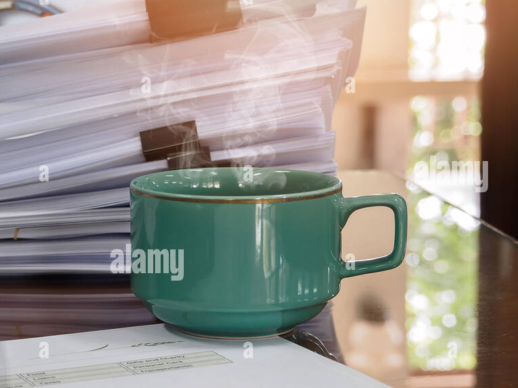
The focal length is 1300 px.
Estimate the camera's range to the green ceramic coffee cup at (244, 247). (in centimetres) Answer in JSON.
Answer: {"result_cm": 55.5}
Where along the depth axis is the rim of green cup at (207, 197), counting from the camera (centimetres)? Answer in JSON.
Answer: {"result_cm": 55.3}
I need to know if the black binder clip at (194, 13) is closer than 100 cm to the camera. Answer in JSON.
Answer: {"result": true}
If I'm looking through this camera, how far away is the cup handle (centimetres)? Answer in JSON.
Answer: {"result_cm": 59.2}
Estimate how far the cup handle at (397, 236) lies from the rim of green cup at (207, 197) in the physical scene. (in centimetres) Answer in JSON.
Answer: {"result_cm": 9.7}
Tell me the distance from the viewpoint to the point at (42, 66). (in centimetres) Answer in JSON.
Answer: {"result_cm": 63.7}
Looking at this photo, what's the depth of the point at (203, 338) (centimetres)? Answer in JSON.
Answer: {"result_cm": 58.2}
